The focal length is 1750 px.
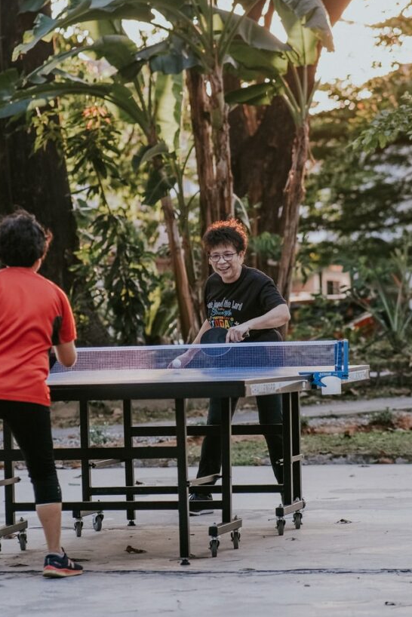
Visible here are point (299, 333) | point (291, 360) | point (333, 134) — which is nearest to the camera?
point (291, 360)

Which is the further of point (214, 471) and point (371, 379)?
point (371, 379)

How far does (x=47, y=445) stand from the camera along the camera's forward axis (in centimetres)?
853

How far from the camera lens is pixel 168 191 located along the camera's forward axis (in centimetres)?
1962

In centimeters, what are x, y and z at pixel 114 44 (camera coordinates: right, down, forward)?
(-99, -286, 1886)

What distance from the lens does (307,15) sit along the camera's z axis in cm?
1637

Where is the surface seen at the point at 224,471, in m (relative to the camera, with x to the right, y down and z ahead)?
(0.10, 0.88, 9.44)

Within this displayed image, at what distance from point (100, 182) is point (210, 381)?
13.3 meters

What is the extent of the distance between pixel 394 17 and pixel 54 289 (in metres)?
21.1

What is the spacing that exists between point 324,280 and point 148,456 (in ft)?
209

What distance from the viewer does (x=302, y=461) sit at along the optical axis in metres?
15.8

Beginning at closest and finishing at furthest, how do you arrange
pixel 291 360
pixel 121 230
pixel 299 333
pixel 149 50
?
pixel 291 360
pixel 149 50
pixel 121 230
pixel 299 333

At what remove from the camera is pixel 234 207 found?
1941 cm

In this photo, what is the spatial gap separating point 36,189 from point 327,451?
748cm

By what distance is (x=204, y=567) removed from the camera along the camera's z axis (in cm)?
885

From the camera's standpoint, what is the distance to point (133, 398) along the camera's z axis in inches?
344

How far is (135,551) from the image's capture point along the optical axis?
9.74 m

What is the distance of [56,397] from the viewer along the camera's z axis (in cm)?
907

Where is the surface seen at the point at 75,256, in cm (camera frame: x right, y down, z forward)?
(-170, -68, 2268)

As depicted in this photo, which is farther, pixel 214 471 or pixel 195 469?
pixel 195 469

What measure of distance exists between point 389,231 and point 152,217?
11697 mm

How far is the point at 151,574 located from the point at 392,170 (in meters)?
40.4

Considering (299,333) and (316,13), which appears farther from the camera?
(299,333)
